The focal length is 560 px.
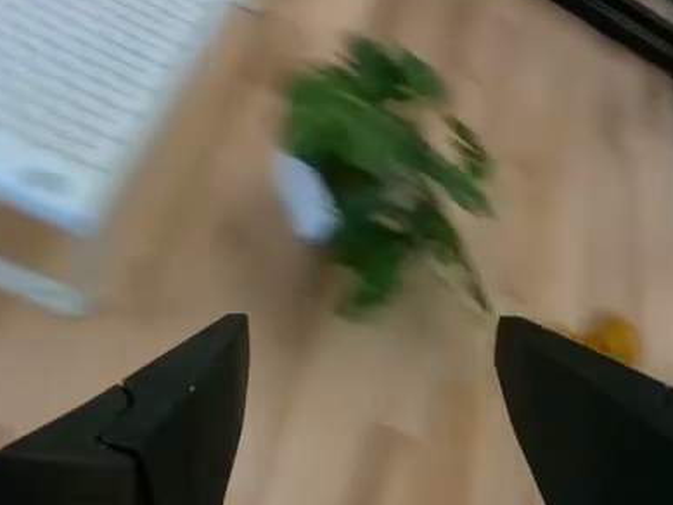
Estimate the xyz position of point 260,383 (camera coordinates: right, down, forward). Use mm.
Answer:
(-49, 84, 361)

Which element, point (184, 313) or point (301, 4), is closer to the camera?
point (184, 313)

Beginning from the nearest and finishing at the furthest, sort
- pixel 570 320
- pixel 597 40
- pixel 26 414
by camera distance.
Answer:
pixel 26 414, pixel 570 320, pixel 597 40

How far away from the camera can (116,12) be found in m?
0.261

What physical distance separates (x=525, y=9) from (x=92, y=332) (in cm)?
58.9

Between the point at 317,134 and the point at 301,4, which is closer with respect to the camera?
the point at 317,134

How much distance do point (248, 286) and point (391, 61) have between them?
176 mm

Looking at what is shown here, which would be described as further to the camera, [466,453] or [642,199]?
[642,199]

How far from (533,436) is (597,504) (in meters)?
0.017

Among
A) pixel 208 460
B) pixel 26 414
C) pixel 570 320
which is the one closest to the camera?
pixel 208 460

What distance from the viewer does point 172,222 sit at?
37.9 cm

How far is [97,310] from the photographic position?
33.9cm

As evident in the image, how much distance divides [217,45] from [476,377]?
0.335 metres

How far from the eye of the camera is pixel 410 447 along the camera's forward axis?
387 mm

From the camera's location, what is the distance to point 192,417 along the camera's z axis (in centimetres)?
7.3

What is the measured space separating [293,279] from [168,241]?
90 millimetres

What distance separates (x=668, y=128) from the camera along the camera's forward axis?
676 millimetres

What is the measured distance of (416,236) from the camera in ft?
1.183

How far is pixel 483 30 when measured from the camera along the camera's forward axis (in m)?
0.604

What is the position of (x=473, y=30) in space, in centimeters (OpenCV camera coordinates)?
(14.6, -23.8, 59.5)

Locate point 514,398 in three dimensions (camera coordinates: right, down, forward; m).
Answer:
(0.031, 0.026, 0.099)

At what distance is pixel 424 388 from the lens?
408 mm

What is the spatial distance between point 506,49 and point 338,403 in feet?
1.429
